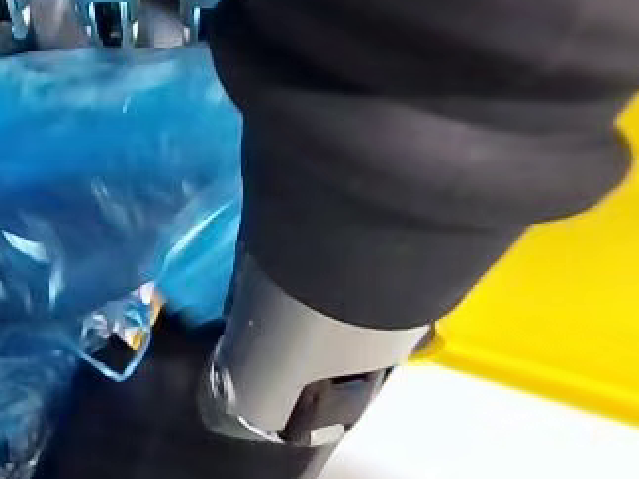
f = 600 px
shallower of point (394, 303) and point (325, 183)	Point (325, 183)
distance between point (365, 26) and point (394, 303)	4.8 centimeters
far object point (507, 141) vs point (277, 412)	Point (277, 412)
viewer distance to point (333, 38)	6.2 centimeters
point (327, 145) depth estimate	7.1 centimeters
point (365, 26) distance from lens	6.0 centimeters
